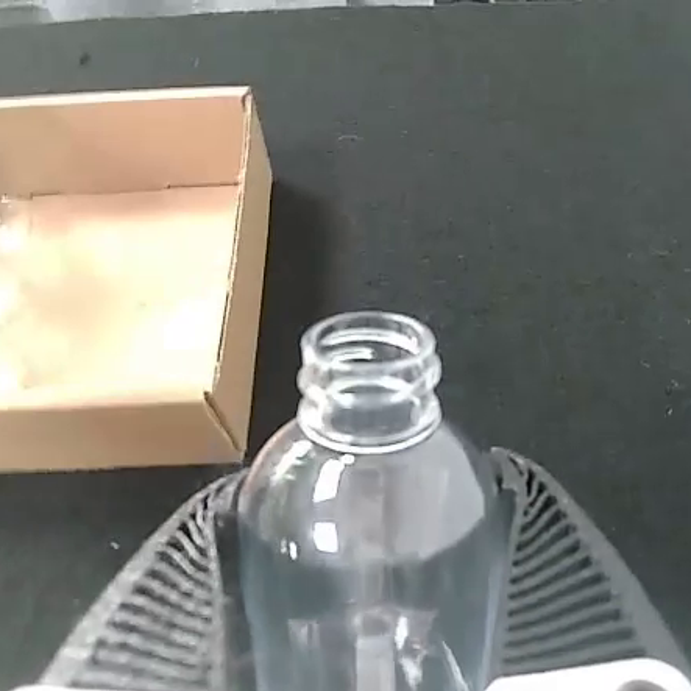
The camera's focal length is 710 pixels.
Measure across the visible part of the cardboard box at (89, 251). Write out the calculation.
Physical span ≈ 15.1 cm
Opposite edges: (89, 94), (89, 467)
Apparent span = 467 - 94 = 373 px
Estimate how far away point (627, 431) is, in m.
0.25
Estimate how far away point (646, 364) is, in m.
0.26
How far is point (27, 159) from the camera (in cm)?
31.8
